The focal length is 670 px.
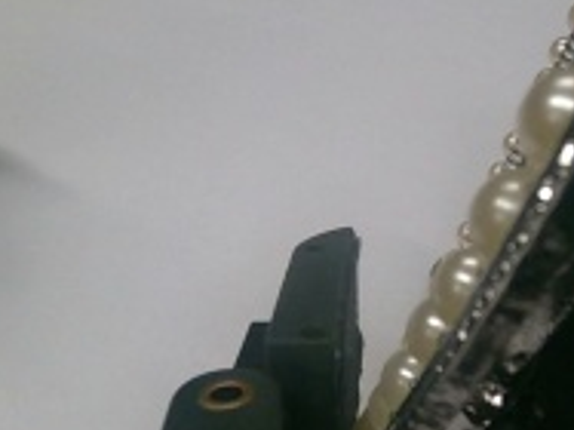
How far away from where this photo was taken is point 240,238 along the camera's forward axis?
205 millimetres

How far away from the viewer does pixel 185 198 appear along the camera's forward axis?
224 millimetres

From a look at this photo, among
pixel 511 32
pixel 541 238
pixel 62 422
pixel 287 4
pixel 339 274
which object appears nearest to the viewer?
pixel 541 238

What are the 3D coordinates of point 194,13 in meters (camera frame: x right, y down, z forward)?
(-0.041, -0.093, 0.322)

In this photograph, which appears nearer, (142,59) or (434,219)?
(434,219)

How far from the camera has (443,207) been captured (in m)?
0.199

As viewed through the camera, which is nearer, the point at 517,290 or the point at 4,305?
the point at 517,290

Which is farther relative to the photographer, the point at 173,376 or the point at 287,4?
the point at 287,4

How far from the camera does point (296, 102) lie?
25.5 cm

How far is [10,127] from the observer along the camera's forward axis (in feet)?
0.898

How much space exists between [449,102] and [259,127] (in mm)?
69

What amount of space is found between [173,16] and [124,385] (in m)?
0.202

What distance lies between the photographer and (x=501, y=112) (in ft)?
0.751

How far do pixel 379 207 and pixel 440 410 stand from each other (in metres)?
0.142

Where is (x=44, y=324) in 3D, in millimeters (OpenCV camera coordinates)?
(-65, 30, 194)

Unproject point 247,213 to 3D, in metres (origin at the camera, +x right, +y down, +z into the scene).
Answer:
(-0.011, 0.000, 0.214)

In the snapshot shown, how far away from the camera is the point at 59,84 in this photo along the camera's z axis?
0.959 ft

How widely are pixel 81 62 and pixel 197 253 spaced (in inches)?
5.45

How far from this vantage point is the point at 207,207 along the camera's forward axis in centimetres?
21.9

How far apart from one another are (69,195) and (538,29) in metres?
0.191

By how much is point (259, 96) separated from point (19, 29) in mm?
142

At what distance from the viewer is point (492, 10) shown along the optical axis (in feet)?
0.930

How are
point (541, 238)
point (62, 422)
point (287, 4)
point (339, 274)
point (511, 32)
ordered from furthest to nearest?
point (287, 4)
point (511, 32)
point (62, 422)
point (339, 274)
point (541, 238)
